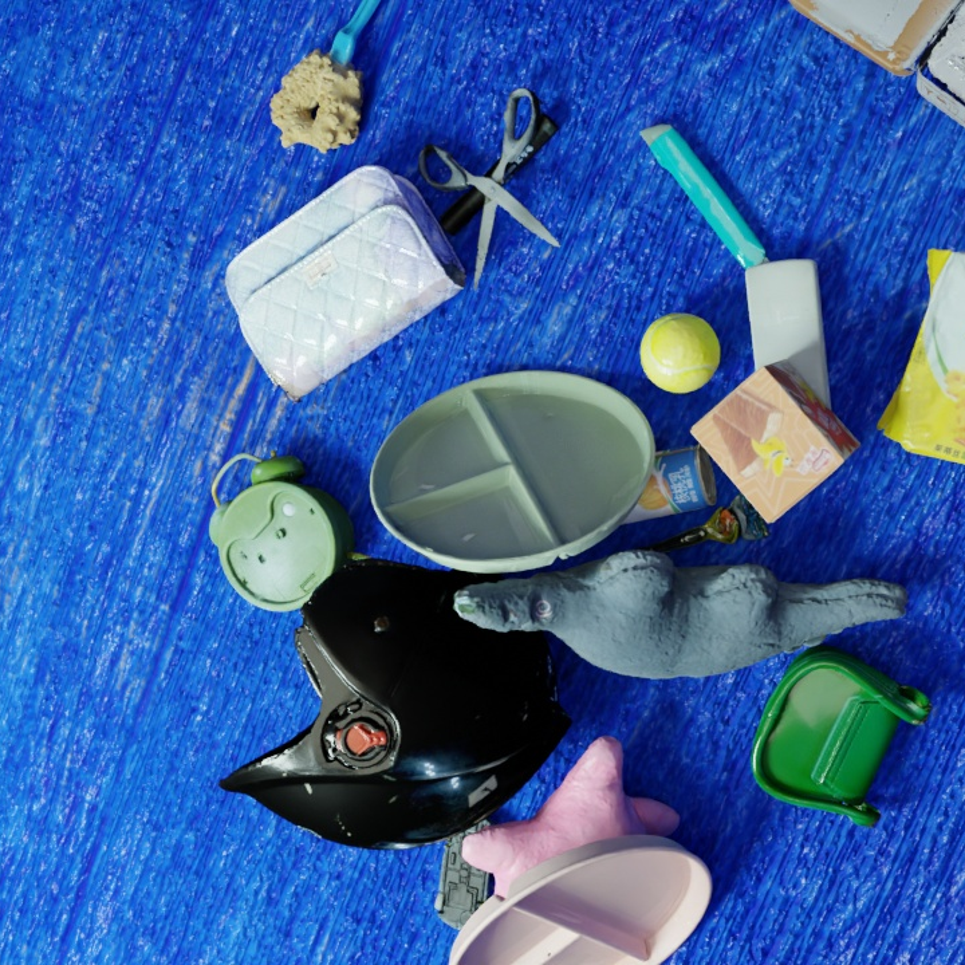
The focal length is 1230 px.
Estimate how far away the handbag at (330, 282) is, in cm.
107.0
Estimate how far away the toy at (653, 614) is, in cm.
97.4
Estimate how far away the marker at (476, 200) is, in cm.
105.8
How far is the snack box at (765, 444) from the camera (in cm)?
95.3
